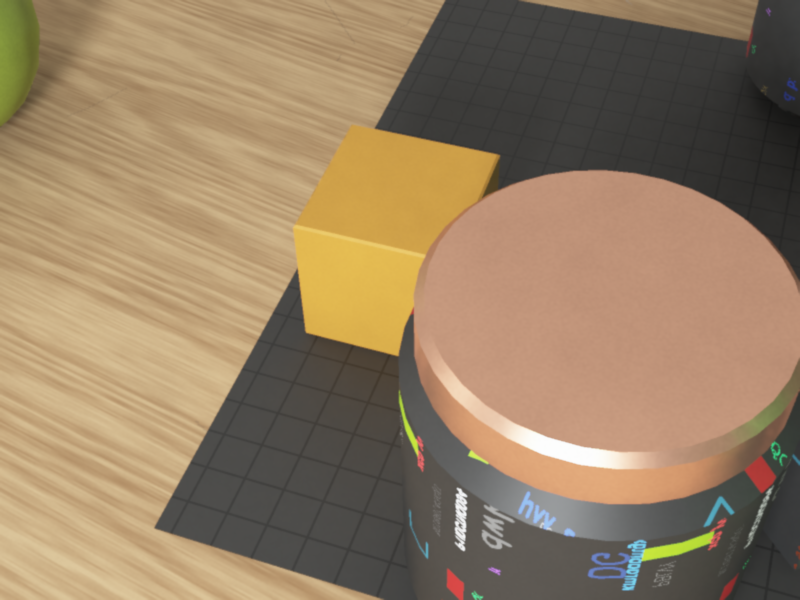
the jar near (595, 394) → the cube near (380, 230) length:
11.3 centimeters
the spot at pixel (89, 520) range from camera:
29.8 centimeters
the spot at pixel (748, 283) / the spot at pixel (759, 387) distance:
2.5 centimeters
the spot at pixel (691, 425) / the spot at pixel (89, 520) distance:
16.7 centimeters
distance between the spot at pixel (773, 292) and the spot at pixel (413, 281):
11.0 centimeters
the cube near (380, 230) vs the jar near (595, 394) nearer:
the jar
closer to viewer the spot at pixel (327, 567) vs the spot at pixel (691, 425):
the spot at pixel (691, 425)
